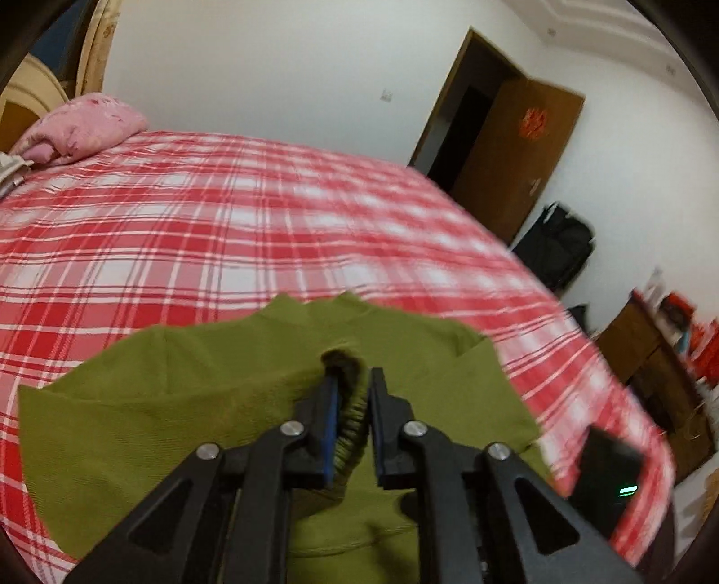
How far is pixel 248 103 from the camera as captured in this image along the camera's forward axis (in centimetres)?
132.8

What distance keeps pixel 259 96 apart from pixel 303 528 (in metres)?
1.997

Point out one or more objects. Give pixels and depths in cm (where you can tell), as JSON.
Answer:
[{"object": "brown door", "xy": [517, 157], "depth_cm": 192.4}, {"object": "olive-green garment", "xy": [157, 404], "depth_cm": 15.8}, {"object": "pink pillow", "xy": [81, 126]}, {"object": "red-and-white plaid bed", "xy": [225, 216], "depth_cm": 40.2}, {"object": "wooden cabinet", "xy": [652, 360]}, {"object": "black bag", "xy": [557, 243], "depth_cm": 166.0}]

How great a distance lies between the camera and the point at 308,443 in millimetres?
73

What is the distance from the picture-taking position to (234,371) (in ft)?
0.710

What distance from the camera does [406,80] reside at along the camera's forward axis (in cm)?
157.3

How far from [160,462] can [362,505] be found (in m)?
0.148

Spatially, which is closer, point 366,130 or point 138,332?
point 138,332

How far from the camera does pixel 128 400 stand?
151 millimetres

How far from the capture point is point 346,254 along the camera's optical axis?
0.425 metres

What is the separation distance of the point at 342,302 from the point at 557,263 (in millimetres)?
2076

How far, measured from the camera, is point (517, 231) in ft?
6.831

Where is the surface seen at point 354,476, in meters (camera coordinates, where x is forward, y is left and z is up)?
(0.181, -0.002, -0.130)

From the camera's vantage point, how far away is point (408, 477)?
0.208ft

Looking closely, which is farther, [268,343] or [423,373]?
[423,373]

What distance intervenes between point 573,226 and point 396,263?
2034mm

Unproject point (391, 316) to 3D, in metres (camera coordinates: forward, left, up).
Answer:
(0.326, -0.047, -0.012)

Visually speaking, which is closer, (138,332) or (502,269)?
(138,332)
